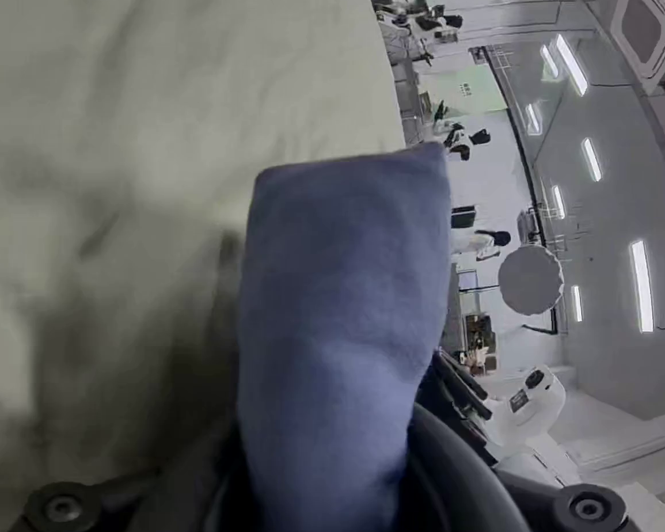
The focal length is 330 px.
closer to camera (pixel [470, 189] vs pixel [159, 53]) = pixel [159, 53]
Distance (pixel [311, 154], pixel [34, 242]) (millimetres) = 200
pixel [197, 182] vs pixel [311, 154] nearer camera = pixel [197, 182]
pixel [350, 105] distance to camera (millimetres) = 353
